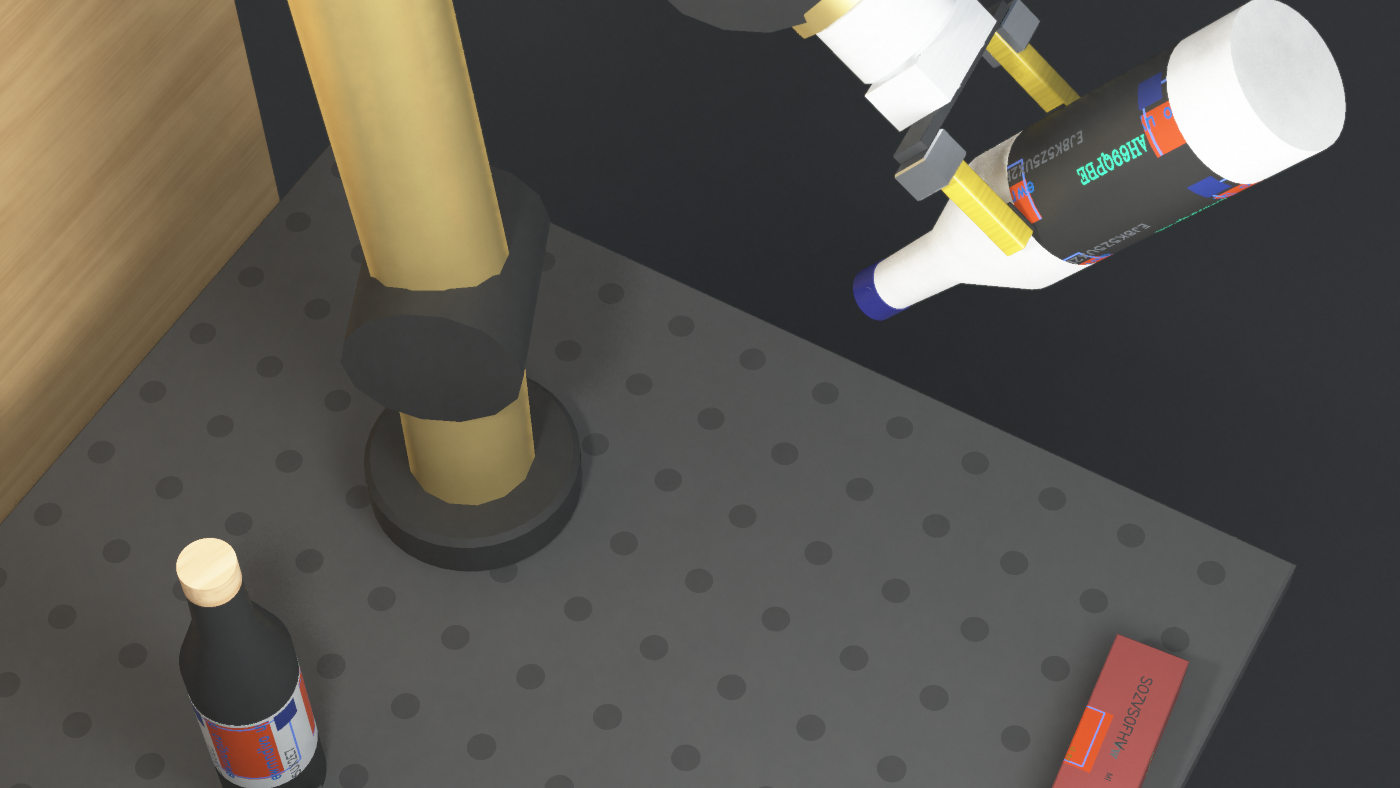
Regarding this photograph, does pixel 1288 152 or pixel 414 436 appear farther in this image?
pixel 414 436

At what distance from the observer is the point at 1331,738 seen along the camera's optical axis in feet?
7.577

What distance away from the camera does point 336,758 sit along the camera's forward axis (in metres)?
1.460

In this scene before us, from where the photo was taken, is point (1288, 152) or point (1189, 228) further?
point (1189, 228)

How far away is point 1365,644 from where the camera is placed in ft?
7.758

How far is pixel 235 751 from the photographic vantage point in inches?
53.89

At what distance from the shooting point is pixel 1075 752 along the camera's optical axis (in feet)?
4.647

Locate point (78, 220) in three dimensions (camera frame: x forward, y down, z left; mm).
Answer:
(1651, -113, 403)

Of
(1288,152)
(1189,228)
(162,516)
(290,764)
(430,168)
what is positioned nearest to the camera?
(1288,152)

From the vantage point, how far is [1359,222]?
265.0 centimetres

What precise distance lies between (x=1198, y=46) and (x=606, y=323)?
561 millimetres

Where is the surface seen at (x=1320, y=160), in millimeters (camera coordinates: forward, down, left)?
(2699, -248, -658)

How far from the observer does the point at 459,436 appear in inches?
57.32

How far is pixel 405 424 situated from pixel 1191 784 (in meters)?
1.064

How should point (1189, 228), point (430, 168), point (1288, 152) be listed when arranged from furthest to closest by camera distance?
point (1189, 228) → point (430, 168) → point (1288, 152)

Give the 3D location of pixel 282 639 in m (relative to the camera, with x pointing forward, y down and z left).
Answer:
(1.334, 0.129, 0.219)

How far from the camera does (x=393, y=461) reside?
153.4cm

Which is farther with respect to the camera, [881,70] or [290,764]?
[290,764]

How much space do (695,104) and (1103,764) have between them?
145.4cm

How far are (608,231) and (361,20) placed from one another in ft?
4.845

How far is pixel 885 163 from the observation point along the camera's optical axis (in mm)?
2701

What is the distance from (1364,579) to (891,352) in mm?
511

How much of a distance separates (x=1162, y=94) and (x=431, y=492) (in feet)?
1.781
